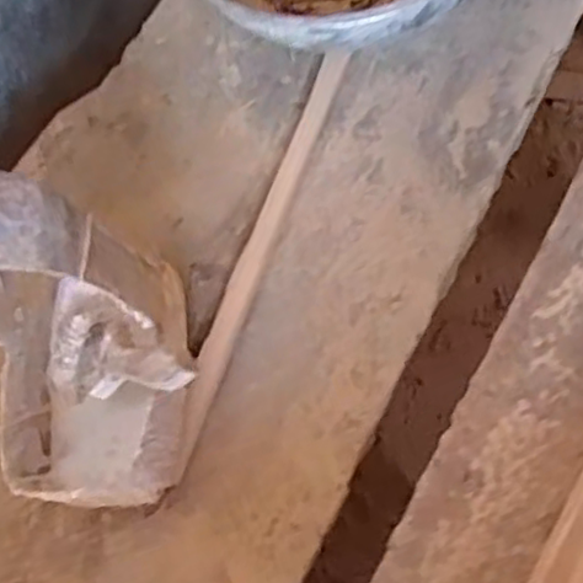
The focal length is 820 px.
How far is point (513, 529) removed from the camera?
0.525 m

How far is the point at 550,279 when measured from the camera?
567 millimetres

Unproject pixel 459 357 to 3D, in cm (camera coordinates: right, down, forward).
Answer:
(25.2, 9.8, 121.3)

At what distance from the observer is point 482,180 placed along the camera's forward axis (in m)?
0.586

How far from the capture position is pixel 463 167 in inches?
23.28

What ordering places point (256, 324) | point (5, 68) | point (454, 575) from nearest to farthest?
point (454, 575) → point (256, 324) → point (5, 68)

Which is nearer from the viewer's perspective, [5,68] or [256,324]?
[256,324]

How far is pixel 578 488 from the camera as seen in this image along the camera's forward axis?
498 mm

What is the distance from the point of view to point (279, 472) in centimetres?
54.8

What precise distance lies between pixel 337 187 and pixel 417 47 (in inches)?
5.05

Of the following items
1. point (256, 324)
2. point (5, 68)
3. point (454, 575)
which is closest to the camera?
point (454, 575)

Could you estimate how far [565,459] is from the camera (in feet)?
1.751

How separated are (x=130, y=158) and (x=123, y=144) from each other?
0.012m

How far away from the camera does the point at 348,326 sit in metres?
0.569

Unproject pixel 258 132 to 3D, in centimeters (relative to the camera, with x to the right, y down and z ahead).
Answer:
(-2.4, -12.1, 61.8)

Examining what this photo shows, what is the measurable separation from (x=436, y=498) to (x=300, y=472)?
0.090m

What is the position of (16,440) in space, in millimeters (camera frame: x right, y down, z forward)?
(-166, 90, 520)

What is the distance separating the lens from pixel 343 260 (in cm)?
58.7

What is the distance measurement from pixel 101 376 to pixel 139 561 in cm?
12.7

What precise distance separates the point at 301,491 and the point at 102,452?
13.0 cm

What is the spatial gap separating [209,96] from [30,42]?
198mm
